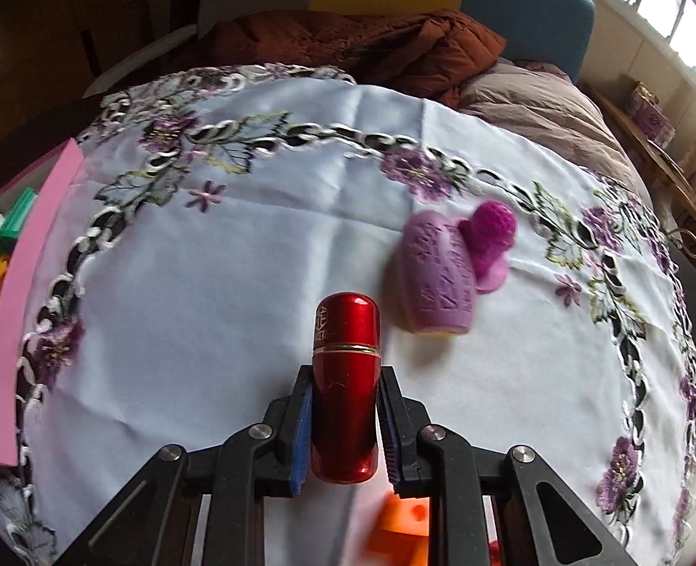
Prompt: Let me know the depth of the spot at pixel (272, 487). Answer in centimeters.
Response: Roughly 6.2 cm.

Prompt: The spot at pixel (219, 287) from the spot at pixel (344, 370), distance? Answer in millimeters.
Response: My estimate is 89 mm.

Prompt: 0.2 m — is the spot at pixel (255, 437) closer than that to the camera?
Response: Yes.

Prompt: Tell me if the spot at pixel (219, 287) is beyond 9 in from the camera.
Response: No.

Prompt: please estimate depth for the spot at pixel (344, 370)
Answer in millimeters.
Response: It's 102 mm away.

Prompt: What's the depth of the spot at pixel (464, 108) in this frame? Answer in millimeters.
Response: Approximately 414 mm.

